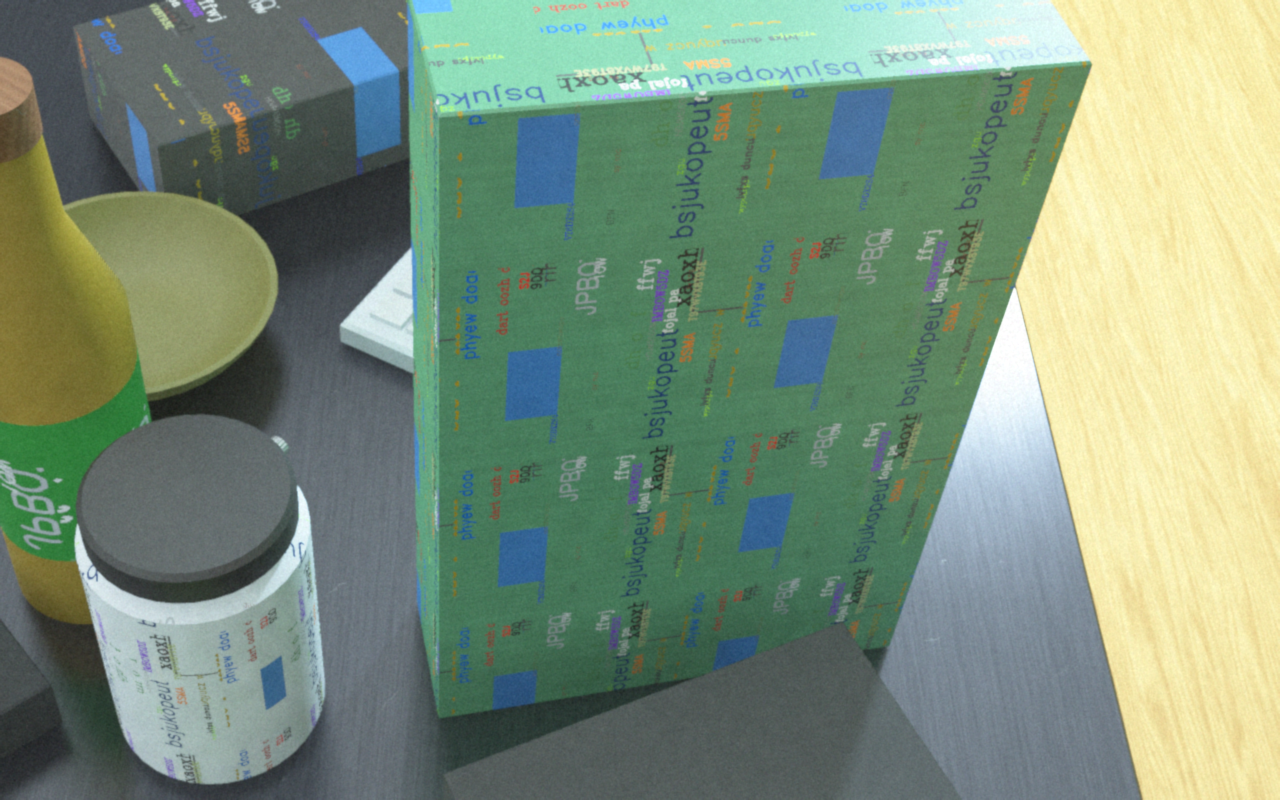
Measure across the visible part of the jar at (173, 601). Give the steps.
True size ≈ 7.1 cm
Edges: (90, 609), (315, 589)
Size in pixels = √((315 − 90)² + (609 − 589)²) = 226 px
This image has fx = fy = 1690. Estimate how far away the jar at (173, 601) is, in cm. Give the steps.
Distance = focal length × true size / size in pixels = 1690 × 7.1 / 226 = 53.1 cm
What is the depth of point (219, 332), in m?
0.74
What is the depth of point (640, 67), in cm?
44.1
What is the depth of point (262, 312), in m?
0.73
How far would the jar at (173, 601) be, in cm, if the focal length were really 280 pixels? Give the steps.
Distance = focal length × true size / size in pixels = 280 × 7.1 / 226 = 8.8 cm
